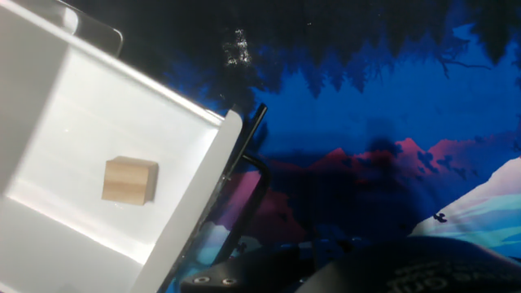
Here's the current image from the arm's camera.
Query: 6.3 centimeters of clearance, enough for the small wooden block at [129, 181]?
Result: Yes
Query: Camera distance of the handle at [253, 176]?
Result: Approximately 40.7 centimeters
